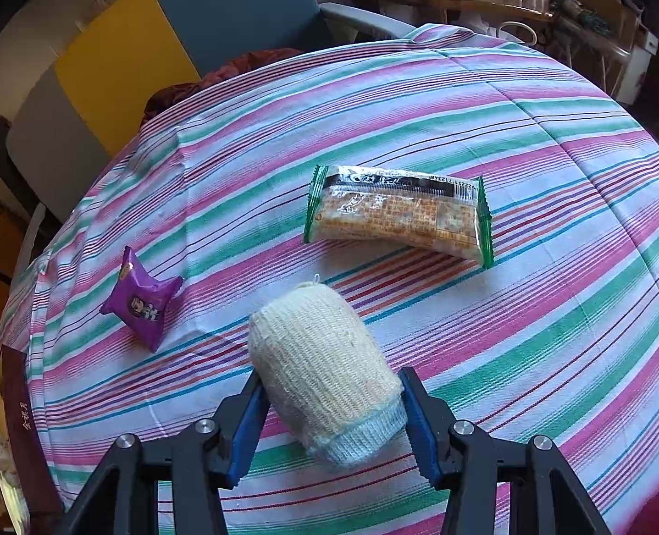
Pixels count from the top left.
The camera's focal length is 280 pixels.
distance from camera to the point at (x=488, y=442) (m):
0.060
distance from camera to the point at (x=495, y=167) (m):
0.174
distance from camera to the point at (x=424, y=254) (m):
0.157
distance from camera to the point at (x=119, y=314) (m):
0.160
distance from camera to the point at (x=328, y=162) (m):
0.207
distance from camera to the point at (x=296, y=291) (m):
0.113
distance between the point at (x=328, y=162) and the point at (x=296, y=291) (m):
0.131
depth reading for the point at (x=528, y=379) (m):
0.111
